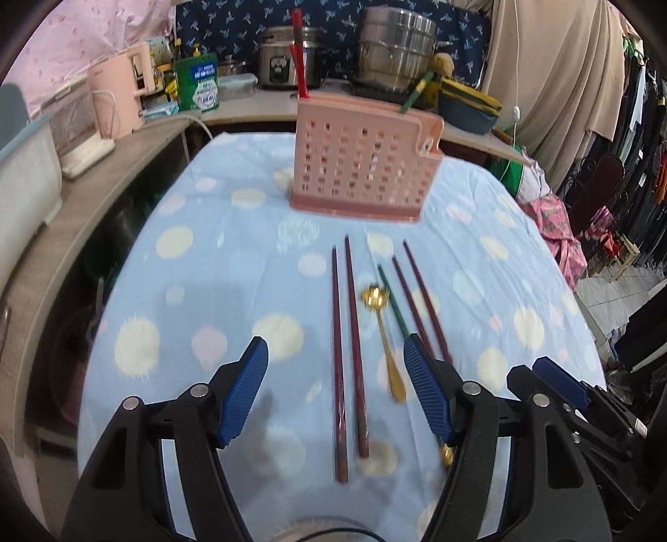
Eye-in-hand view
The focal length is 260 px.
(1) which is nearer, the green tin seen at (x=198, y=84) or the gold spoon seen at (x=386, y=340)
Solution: gold spoon
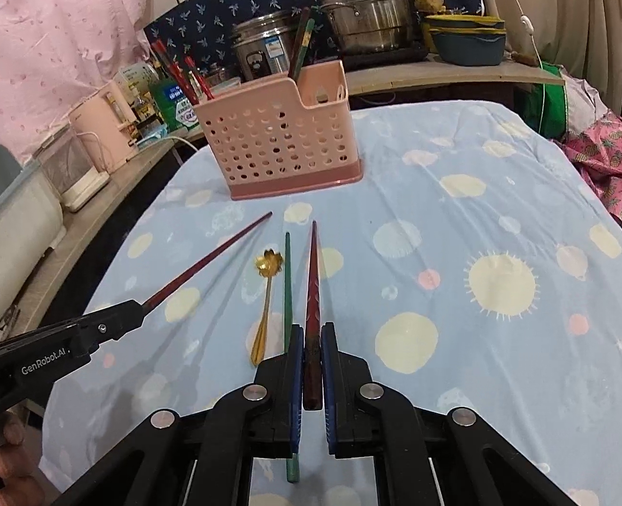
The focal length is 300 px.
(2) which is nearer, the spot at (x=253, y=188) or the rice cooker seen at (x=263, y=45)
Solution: spot at (x=253, y=188)
